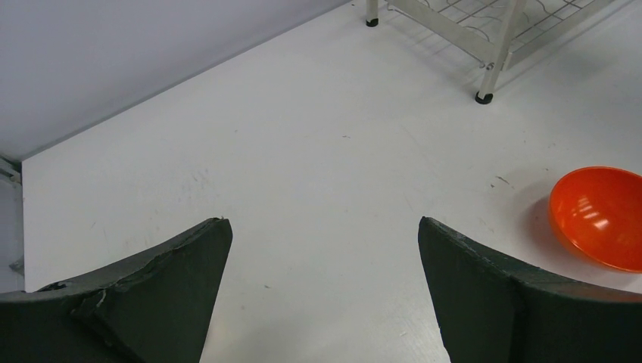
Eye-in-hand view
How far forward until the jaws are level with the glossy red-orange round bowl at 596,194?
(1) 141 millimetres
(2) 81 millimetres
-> (1) 141 millimetres
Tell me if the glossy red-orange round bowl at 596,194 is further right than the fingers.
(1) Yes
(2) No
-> (1) Yes
